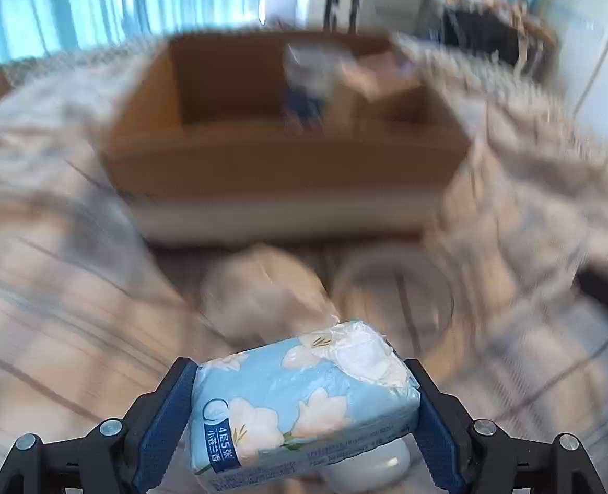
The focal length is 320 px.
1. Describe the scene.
A gripper with two dark jaws holds a light blue pack printed with white flowers. Behind it, an open brown box with a few items inside rests on a plaid cloth, with a round clear object and a crumpled beige item in front of it. The background is blurry, with bright blue curtains at the upper left.
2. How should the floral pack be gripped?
Gently, without crushing it
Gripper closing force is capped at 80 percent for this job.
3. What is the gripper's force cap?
The closing force is capped at 80 percent.
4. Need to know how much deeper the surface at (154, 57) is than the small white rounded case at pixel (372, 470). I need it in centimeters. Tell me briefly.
It's 8.5 centimeters deeper.
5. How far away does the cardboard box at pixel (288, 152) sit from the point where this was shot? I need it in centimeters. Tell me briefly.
Looks like 16.0 centimeters.
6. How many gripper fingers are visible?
Two
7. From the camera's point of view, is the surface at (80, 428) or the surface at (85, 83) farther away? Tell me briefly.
The surface at (85, 83) is deeper.
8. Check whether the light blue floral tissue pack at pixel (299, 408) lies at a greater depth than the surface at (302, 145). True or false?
false
